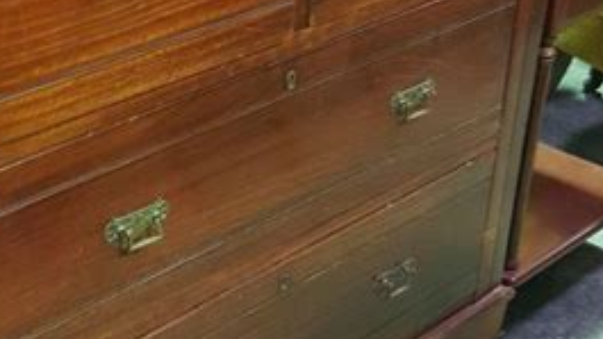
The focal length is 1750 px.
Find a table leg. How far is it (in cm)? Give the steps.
Location: (529, 153)
Edge pixels: (508, 278), (549, 44)
Span in the image = √((549 - 508)² + (278 - 44)²) = 238 px
Physical span ≈ 38.6 cm
Depth = focal length · physical span / span in the image = 1750 · 38.6 / 238 = 283.8 cm
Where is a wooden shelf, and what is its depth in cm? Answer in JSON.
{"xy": [567, 208], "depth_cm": 326.0}
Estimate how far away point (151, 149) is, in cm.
220.7
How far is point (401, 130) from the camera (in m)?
2.602
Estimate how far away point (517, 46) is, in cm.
275.4
